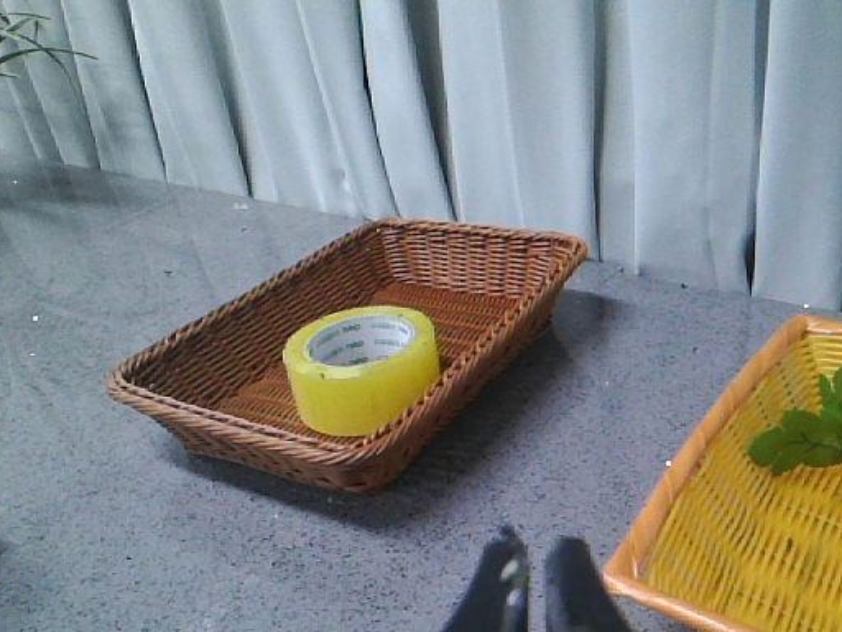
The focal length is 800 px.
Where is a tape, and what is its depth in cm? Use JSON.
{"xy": [349, 399], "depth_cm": 55.7}
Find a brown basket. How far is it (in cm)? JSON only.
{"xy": [211, 382], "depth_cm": 63.6}
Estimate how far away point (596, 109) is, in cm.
75.2
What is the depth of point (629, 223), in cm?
78.5
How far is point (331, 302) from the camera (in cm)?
73.9
